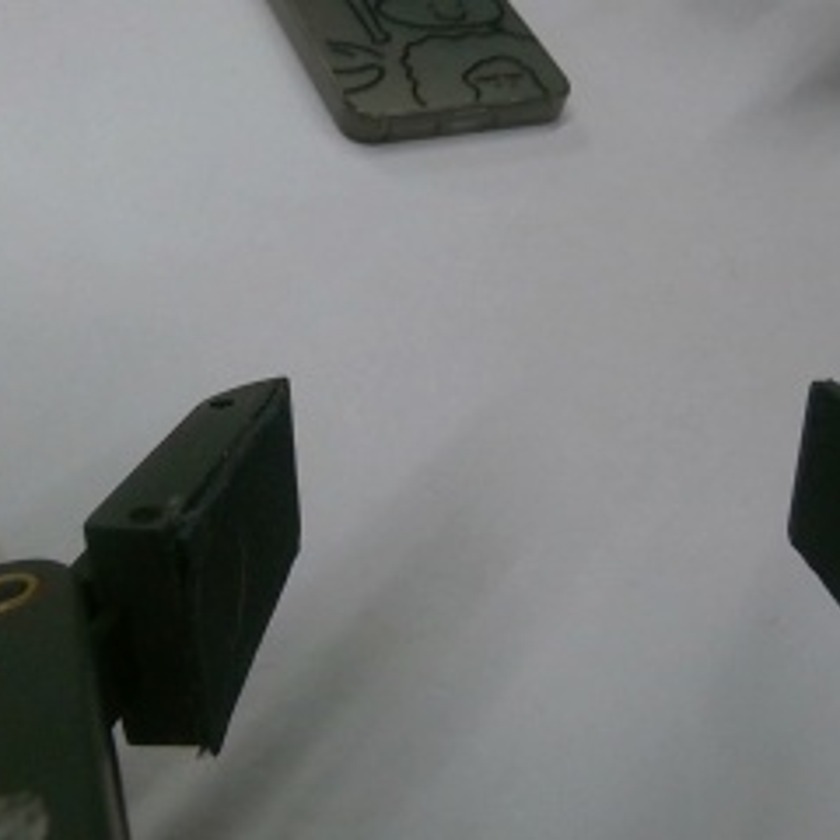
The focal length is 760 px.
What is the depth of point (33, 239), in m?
0.18
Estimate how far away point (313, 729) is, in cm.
13.7
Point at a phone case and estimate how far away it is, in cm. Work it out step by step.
Position in the image: (428, 68)
Edges: (309, 71), (558, 71)
Size in pixels = 558 − 309 = 249 px
Actual size ≈ 8.1 cm
Distance from the camera = focal length × actual size ÷ size in pixels = 760 × 8.1 ÷ 249 = 24.7 cm
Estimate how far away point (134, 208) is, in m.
0.19
